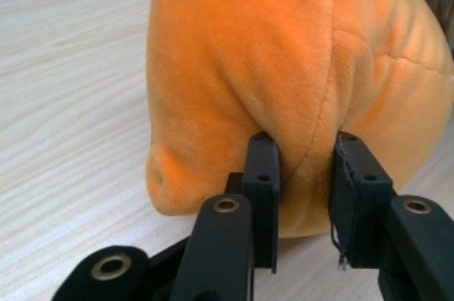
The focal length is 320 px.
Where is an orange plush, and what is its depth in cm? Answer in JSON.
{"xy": [299, 51], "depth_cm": 8.5}
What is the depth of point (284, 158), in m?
0.094
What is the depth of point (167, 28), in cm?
9.2
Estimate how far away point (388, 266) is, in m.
0.072
